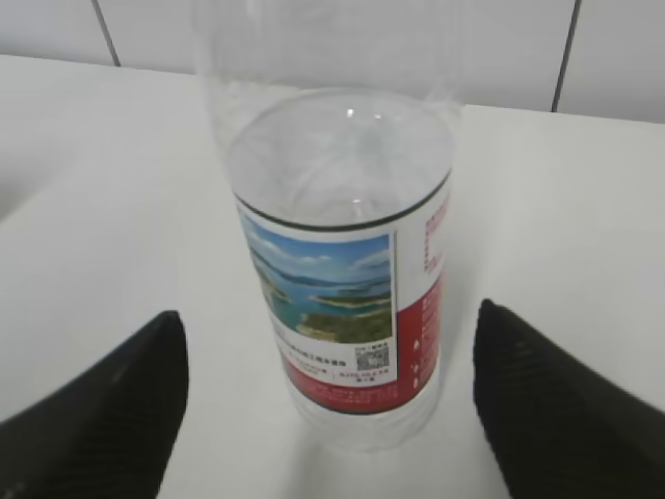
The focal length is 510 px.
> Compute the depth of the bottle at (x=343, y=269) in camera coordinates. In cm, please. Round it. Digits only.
13
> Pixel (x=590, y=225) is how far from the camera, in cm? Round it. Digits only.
29
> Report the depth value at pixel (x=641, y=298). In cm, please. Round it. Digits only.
25
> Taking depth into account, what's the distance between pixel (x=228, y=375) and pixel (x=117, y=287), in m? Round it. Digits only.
0.09
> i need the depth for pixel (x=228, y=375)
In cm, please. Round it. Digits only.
24
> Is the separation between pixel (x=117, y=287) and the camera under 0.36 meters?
Yes.
